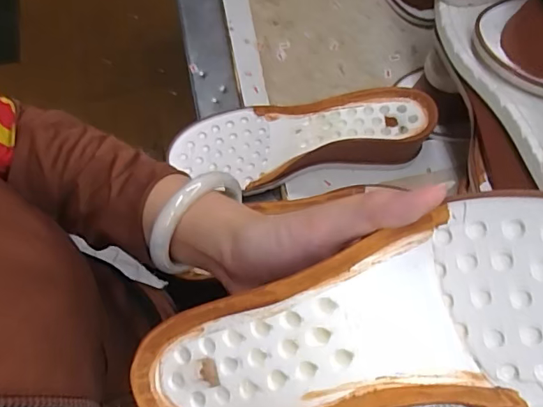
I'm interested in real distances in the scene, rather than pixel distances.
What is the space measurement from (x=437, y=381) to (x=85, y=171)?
0.249m

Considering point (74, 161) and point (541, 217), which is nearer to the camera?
point (541, 217)

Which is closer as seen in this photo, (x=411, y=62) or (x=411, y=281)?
(x=411, y=281)

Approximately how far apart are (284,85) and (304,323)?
314 mm

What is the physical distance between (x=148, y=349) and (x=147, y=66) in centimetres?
195.6

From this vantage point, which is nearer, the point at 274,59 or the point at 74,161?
the point at 74,161

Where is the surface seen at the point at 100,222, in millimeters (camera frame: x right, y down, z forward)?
(-111, 12, 317)

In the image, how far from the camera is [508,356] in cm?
19.8

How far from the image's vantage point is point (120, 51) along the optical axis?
6.636 ft

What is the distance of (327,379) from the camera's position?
0.695 ft

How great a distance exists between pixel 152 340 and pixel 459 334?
145 millimetres

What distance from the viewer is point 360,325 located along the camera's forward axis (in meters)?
0.213

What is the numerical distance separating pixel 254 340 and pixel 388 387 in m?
0.063

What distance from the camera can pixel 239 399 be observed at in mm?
227

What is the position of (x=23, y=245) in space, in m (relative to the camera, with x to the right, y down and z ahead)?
(-0.119, 0.020, 0.237)

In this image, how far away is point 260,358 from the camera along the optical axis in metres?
0.223

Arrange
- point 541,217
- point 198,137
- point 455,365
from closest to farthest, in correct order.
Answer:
point 541,217
point 455,365
point 198,137

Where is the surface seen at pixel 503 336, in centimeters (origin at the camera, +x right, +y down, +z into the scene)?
(9.8, 5.6, 19.9)

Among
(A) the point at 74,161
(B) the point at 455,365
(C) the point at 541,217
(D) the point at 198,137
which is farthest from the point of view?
(D) the point at 198,137

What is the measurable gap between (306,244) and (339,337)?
0.044 m

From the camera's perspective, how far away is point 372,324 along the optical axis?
0.700 ft

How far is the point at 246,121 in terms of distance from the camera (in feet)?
1.493

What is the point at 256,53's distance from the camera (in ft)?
1.624
